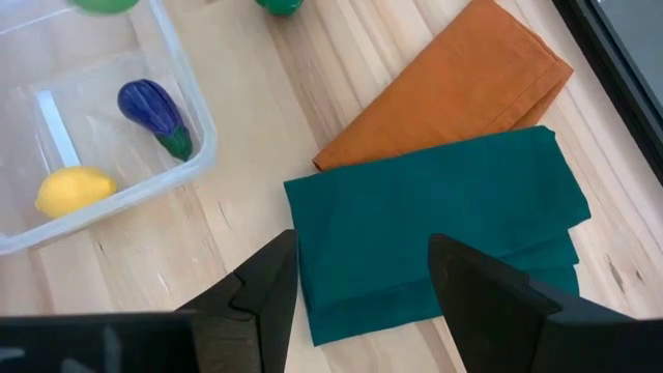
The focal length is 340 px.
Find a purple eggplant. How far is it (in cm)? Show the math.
Position in the image: (156, 112)
Opposite edges: (124, 85), (191, 142)
Apparent size = √((191 - 124)² + (142 - 85)²) = 88 px
Real size ≈ 6.6 cm
Distance from the camera = focal length · real size / apparent size = 340 · 6.6 / 88 = 25.5 cm
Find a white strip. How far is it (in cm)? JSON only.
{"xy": [52, 115], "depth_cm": 28.8}
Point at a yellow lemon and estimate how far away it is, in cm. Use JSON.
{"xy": [76, 189], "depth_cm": 23.9}
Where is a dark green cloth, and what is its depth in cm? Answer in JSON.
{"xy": [404, 218], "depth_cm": 27.1}
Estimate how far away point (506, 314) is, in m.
0.07
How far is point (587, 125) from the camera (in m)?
0.32
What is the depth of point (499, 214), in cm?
27.7
